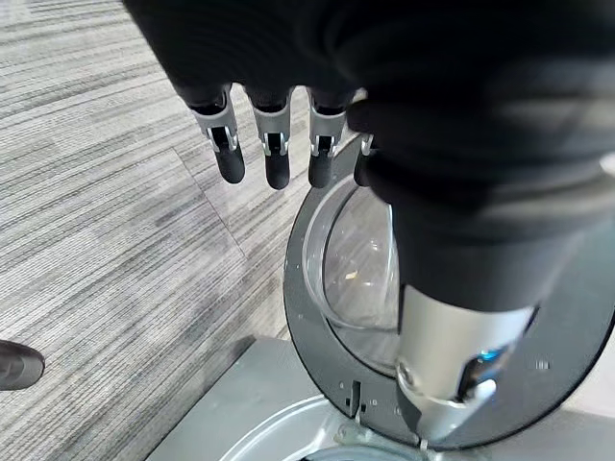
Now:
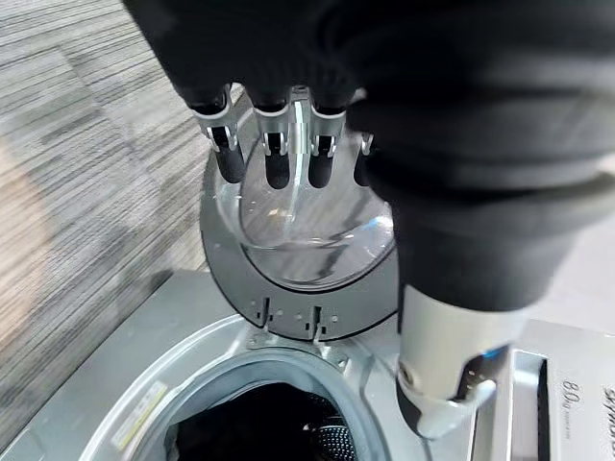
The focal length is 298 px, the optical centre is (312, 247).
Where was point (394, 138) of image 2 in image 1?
on the gripper
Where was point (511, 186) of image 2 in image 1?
on the gripper
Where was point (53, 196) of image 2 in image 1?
[160, 270]
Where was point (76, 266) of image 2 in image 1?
[173, 333]
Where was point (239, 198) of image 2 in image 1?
[322, 266]
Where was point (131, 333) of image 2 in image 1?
[215, 403]
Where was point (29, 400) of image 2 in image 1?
out of view
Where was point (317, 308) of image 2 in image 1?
hidden
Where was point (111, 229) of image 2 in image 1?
[205, 297]
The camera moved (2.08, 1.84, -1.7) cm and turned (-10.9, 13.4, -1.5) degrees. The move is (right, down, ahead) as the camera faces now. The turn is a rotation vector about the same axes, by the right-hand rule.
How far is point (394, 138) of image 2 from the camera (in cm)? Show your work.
Match in image 1: it moves with the camera, so can't triangulate
Depth by eye ≈ 6.2 cm
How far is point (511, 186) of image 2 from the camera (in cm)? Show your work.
Match in image 1: it moves with the camera, so can't triangulate
Depth by eye ≈ 5.5 cm
